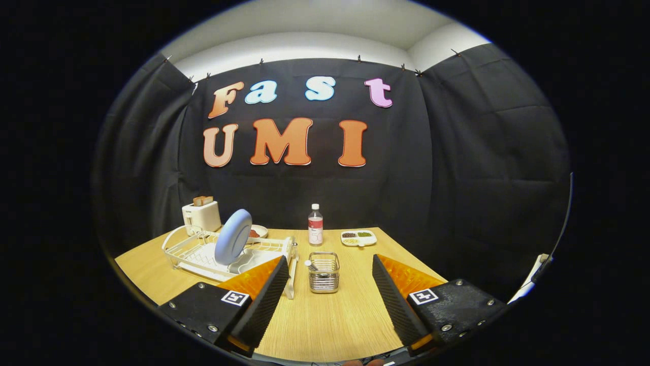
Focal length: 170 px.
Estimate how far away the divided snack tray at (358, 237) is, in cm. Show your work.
Physical size ≈ 15.1 cm
Edge pixels: (340, 238), (376, 238)
Size in pixels = 376 − 340 = 36 px
Depth = focal length × physical size ÷ size in pixels = 170 × 15.1 ÷ 36 = 71.3 cm
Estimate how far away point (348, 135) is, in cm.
87.1
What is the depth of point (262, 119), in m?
0.842
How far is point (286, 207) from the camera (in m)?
0.899
